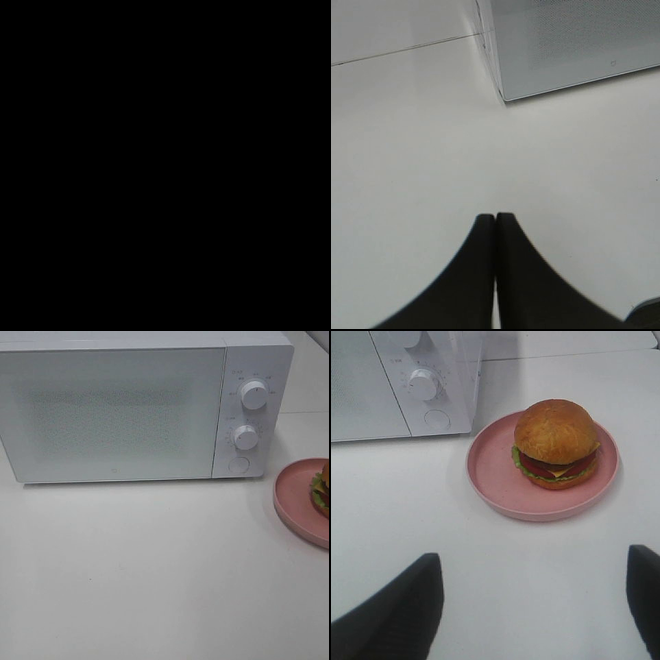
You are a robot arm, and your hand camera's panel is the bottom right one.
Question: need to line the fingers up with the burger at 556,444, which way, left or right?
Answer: right

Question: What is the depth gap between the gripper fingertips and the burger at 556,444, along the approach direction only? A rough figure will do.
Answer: about 11 inches

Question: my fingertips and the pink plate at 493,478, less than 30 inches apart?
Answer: yes

